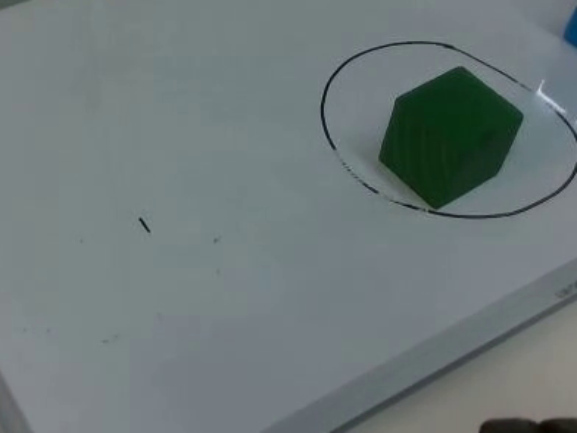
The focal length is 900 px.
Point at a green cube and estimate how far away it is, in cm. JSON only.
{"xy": [449, 139], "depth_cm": 47.8}
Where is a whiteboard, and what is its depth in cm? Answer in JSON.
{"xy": [171, 283], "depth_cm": 47.7}
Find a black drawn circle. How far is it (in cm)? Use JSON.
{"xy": [417, 43], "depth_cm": 60.8}
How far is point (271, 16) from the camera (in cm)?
62.7
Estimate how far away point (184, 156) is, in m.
0.54
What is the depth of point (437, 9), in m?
0.63
